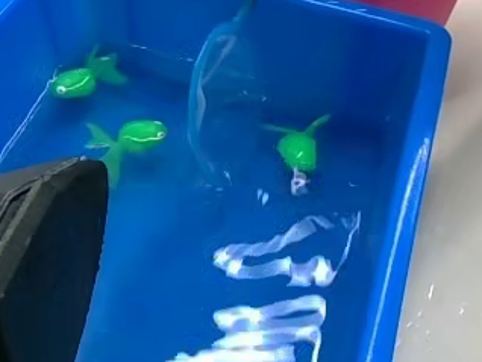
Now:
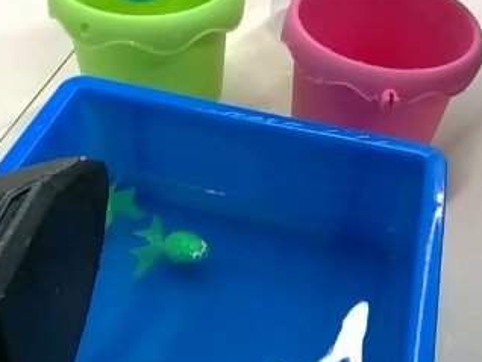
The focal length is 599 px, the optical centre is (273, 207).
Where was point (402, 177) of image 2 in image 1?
[404, 58]
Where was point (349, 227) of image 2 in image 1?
[344, 110]
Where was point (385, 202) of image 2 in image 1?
[384, 83]
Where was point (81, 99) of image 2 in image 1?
out of view
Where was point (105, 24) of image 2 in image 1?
out of view
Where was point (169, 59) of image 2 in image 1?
out of view
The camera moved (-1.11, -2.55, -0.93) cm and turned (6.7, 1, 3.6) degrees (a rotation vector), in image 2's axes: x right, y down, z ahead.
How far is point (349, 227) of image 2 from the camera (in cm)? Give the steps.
In image 1: (344, 110)
Lens distortion: small
With the camera's turn undone = (344, 110) rotated by (-6.7, -1, -3.6) degrees = (329, 177)
Disparity in y = 177 - 227 = -50 px
Pixels from centre = 177 - 207 = -30 px
Depth = (focal length · move down - pixels from centre · move ahead) / disparity = (599 · (-2.55) - (-30) · (-0.93)) / (-50) = (-1527.45 - 27.9) / (-50) = -1555.35 / (-50) = 31.1 cm
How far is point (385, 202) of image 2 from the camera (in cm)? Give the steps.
In image 1: (384, 83)
Lens distortion: small
With the camera's turn undone = (384, 83) rotated by (-6.7, -1, -3.6) degrees = (366, 149)
Disparity in y = 149 - 202 = -53 px
Pixels from centre = 149 - 207 = -58 px
Depth = (focal length · move down - pixels from centre · move ahead) / disparity = (599 · (-2.55) - (-58) · (-0.93)) / (-53) = (-1527.45 - 53.94) / (-53) = -1581.39 / (-53) = 29.8 cm
